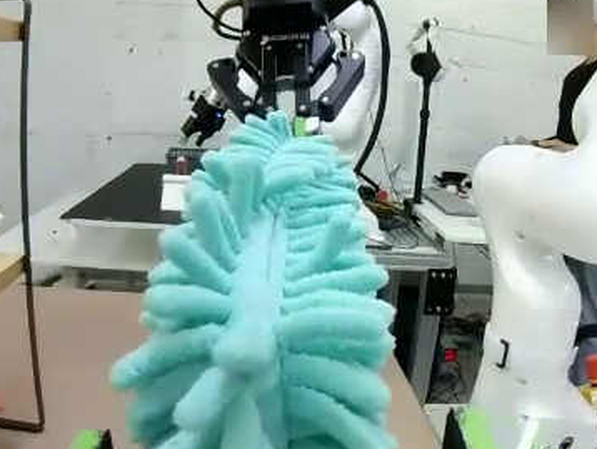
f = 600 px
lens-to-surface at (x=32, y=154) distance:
3.24 m.
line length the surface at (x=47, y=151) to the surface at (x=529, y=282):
3.13 m.
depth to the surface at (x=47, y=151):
3.24 m.
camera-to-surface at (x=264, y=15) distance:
0.46 m.
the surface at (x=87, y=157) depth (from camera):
3.27 m.
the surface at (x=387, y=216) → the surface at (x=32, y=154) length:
2.21 m.
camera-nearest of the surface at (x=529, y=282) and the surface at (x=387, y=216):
The surface at (x=529, y=282).
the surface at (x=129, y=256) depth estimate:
1.66 m.
